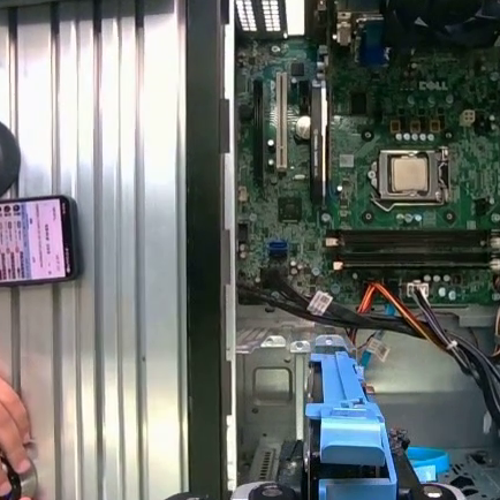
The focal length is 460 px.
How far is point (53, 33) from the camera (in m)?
0.429
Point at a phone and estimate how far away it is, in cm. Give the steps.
Location: (12, 242)
Opposite edges: (8, 201), (14, 285)
Span in the image = √((14 − 8)² + (285 − 201)²) = 84 px
Real span ≈ 7.7 cm
Depth = focal length × real span / span in the image = 460 × 7.7 / 84 = 42.2 cm
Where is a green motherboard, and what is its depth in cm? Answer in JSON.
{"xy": [414, 121], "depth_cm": 41.1}
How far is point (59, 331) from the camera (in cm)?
43.1
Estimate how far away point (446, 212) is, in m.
0.418
